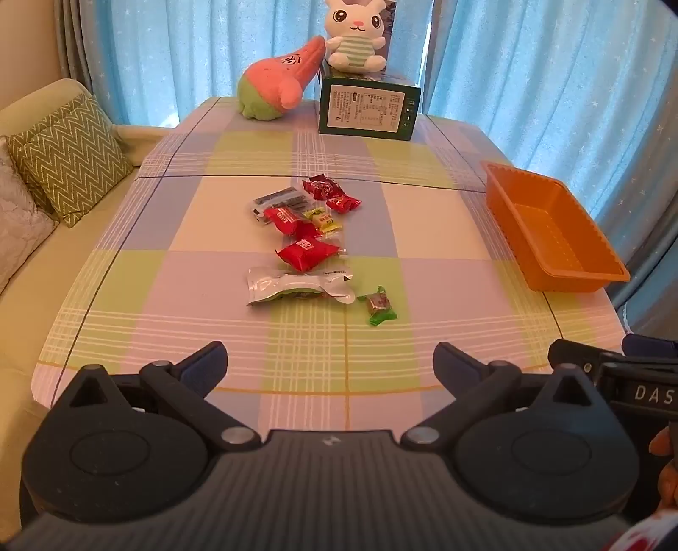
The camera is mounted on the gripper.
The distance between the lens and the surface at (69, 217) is 814 mm.
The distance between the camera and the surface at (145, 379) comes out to 79 mm.
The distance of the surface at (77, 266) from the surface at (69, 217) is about 257 mm.
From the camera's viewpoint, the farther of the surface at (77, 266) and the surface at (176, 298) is the surface at (77, 266).
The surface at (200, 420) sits 64 mm from the camera.
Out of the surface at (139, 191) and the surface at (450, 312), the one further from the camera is the surface at (139, 191).
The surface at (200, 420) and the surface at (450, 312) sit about 331 mm from each other.
